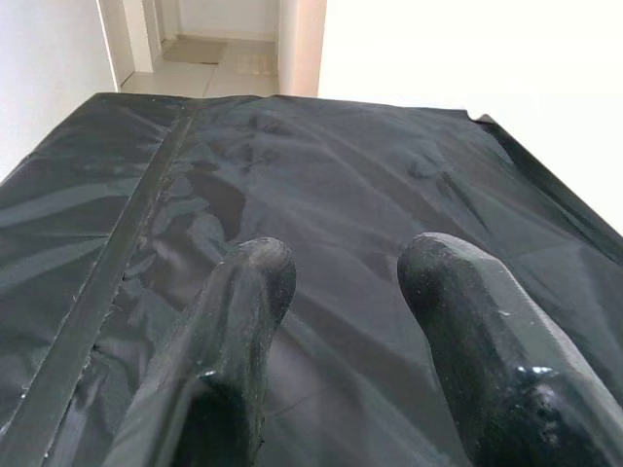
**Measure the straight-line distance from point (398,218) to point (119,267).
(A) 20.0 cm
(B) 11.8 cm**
A

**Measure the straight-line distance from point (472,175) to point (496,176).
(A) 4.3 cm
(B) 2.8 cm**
B

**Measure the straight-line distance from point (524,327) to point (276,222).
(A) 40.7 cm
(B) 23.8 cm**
B

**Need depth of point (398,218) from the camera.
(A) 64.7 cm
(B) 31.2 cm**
B

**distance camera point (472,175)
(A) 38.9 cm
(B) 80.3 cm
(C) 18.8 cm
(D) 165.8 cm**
A

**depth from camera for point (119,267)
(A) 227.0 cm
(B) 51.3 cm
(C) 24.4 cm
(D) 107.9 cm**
C

